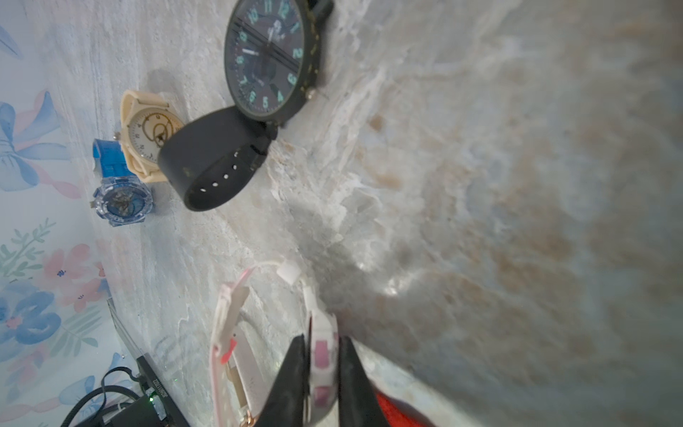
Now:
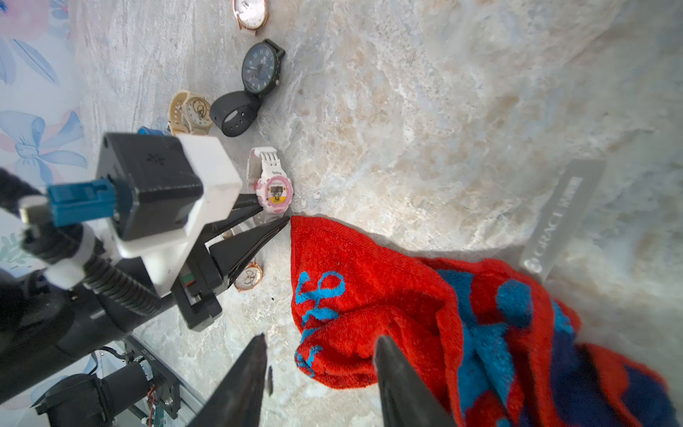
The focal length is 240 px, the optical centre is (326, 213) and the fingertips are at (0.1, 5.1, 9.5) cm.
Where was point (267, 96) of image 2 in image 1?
[287, 123]
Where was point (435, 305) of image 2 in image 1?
out of view
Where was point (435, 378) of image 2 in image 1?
out of view
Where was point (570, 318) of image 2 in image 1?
out of view
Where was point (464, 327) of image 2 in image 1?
out of view
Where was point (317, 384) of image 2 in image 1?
out of view
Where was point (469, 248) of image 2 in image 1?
out of view
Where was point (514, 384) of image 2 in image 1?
out of view
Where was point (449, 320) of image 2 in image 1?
out of view
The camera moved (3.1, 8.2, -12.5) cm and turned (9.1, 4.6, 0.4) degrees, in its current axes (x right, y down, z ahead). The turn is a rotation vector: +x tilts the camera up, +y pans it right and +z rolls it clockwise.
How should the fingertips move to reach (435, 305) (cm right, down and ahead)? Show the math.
In image 1: out of view, so can't triangulate
Depth by eye: about 15.8 cm
Right of the camera: about 7.2 cm
Down from the camera: about 5.7 cm
Offset = (right, down, depth) - fingertips = (7.2, 5.7, 15.8) - (0.1, 5.1, 9.5) = (7.1, 0.6, 6.3) cm
Would the fingertips close on that exact spot? no
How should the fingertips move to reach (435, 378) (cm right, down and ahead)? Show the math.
In image 1: out of view, so can't triangulate
Depth by eye: about 12.9 cm
Right of the camera: about 5.9 cm
Down from the camera: about 8.3 cm
Offset = (right, down, depth) - fingertips = (5.9, 8.3, 12.9) - (0.1, 5.1, 9.5) = (5.8, 3.2, 3.4) cm
Would the fingertips close on that exact spot? no
